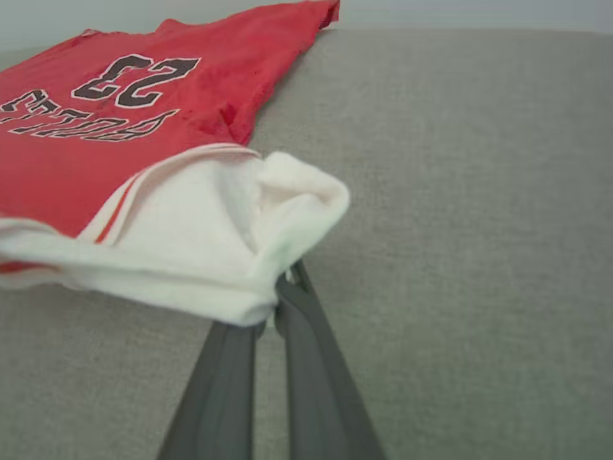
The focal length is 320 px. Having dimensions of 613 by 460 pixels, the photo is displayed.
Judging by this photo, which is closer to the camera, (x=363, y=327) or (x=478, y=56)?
(x=363, y=327)

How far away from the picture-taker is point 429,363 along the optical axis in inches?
5.77

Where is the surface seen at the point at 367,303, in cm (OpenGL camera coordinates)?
(3.0, -3.6, -15.9)

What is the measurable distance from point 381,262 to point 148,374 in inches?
5.10

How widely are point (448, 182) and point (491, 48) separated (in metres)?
0.183

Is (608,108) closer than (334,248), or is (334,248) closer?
(334,248)

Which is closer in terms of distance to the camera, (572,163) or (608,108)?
(572,163)

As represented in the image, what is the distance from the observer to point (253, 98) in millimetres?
240

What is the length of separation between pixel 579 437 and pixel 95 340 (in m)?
0.221

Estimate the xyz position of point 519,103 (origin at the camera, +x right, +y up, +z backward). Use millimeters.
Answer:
(157, 93, -244)

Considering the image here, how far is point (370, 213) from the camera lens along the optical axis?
18.6 centimetres

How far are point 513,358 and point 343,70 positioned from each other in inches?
9.33

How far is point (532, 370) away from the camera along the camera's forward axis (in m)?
0.146

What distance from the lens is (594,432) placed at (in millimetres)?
134

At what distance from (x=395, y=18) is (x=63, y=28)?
0.547 m

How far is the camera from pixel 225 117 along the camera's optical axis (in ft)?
0.745

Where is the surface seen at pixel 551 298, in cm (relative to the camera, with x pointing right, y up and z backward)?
(11.8, -3.3, -16.3)

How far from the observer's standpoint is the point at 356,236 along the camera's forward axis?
0.178m

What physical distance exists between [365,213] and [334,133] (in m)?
0.069

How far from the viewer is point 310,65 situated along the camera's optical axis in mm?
276

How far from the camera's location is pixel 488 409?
0.453ft

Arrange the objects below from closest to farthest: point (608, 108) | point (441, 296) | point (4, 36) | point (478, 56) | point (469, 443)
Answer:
1. point (469, 443)
2. point (441, 296)
3. point (608, 108)
4. point (478, 56)
5. point (4, 36)

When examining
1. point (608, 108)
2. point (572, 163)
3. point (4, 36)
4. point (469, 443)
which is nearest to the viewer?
point (469, 443)
